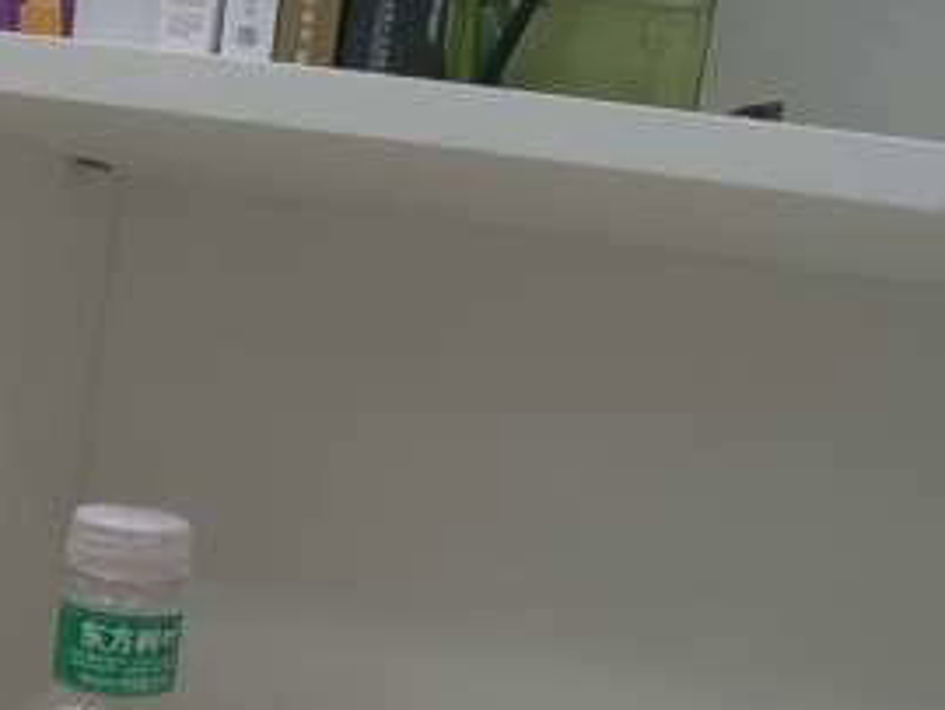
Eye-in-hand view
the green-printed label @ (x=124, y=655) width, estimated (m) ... 0.03
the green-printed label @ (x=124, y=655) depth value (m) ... 0.44
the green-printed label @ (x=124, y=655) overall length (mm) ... 38
